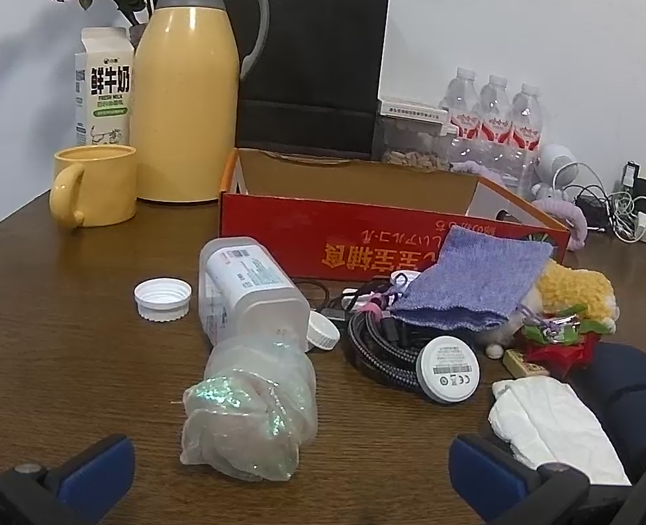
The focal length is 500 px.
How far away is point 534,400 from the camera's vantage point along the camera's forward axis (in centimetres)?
27.0

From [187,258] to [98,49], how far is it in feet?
1.262

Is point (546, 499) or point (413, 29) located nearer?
point (546, 499)

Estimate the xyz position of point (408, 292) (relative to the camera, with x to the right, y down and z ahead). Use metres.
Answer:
(0.062, 0.021, 0.357)

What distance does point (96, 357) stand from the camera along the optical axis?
28.2 cm

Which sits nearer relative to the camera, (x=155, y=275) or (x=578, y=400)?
(x=578, y=400)

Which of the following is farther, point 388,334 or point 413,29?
point 413,29

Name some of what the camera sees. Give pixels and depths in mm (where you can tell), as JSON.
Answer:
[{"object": "coiled black braided cable", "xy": [377, 353]}, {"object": "purple knitted pouch", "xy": [472, 279], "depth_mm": 358}]

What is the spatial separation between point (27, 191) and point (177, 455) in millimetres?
829

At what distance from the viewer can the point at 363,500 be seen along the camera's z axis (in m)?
0.206

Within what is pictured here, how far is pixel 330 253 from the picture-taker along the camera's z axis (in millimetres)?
419

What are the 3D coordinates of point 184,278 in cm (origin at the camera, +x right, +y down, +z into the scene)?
(-11.5, 1.2, 40.3)

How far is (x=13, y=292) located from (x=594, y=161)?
0.998 m

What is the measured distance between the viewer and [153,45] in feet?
1.761

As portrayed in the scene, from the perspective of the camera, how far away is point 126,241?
0.471 metres

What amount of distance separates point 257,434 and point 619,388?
24.0 cm

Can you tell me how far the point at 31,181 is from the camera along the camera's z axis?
2.709 feet

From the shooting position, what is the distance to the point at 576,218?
2.073 feet
